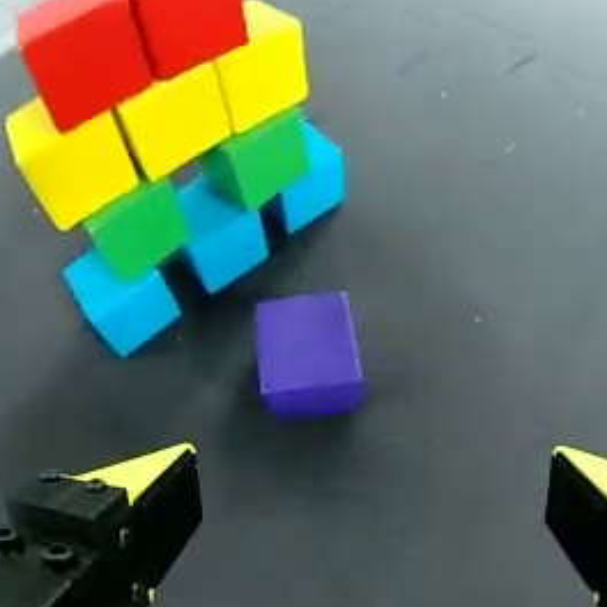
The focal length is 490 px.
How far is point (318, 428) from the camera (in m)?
0.158
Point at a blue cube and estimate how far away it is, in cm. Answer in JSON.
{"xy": [136, 311], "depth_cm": 15.6}
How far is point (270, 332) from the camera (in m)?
0.145
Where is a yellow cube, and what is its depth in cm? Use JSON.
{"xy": [77, 168], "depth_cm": 11.4}
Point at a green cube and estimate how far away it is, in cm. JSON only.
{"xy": [249, 168], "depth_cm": 15.5}
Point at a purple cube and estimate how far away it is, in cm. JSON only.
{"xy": [311, 375], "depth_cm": 13.8}
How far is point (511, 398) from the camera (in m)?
0.167
